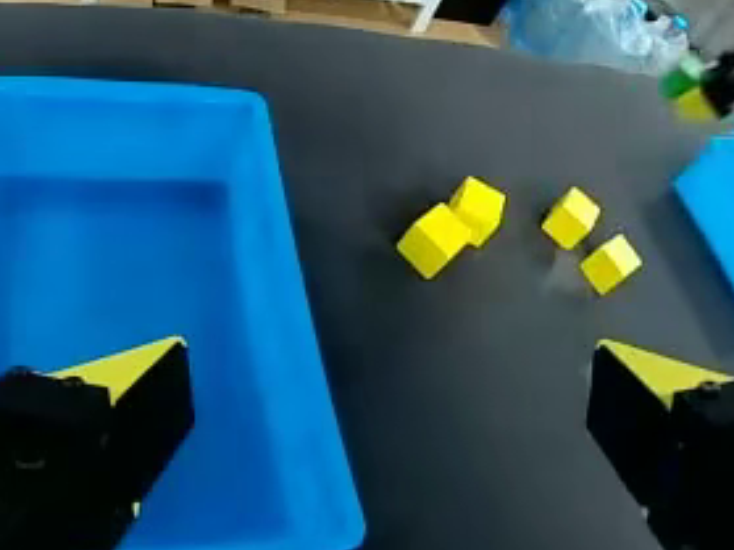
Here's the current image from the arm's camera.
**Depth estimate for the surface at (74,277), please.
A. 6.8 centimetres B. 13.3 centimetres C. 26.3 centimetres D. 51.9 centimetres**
C. 26.3 centimetres

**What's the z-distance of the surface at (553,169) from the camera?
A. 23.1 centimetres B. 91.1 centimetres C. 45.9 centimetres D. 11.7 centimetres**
C. 45.9 centimetres

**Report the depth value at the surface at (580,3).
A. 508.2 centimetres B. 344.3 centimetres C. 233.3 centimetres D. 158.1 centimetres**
D. 158.1 centimetres

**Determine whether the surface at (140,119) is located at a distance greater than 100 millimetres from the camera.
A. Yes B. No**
A. Yes

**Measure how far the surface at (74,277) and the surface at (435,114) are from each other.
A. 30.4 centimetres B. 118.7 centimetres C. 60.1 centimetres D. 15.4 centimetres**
A. 30.4 centimetres

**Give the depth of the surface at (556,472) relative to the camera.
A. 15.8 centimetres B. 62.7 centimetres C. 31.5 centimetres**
C. 31.5 centimetres

